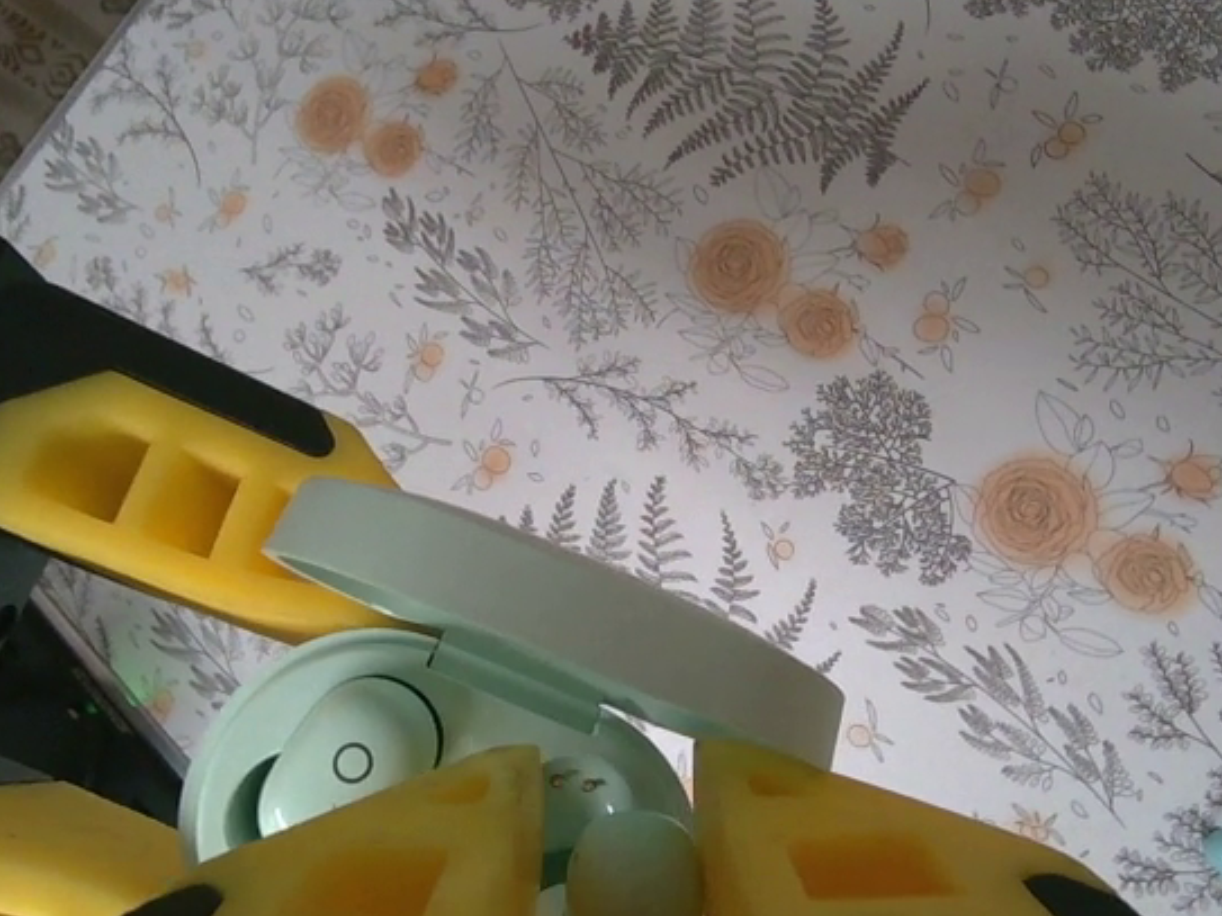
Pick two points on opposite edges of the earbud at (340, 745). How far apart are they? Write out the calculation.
True span ≈ 1.8 cm
Edges: (268, 774), (431, 709)
Span in pixels = sqrt((431 - 268)^2 + (774 - 709)^2) = 175 px
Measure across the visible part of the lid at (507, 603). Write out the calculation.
True span ≈ 6.0 cm
Edges: (285, 515), (836, 735)
Span in pixels = sqrt((836 - 285)^2 + (735 - 515)^2) = 593 px
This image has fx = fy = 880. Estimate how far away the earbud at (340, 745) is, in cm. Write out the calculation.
Depth = focal length * true span / span in pixels = 880 * 1.8 / 175 = 9.1 cm
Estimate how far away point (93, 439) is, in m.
0.098
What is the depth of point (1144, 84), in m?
0.332
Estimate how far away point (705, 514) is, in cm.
35.1
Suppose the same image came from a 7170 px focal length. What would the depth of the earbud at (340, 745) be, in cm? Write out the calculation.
Depth = focal length * true span / span in pixels = 7170 * 1.8 / 175 = 73.7 cm
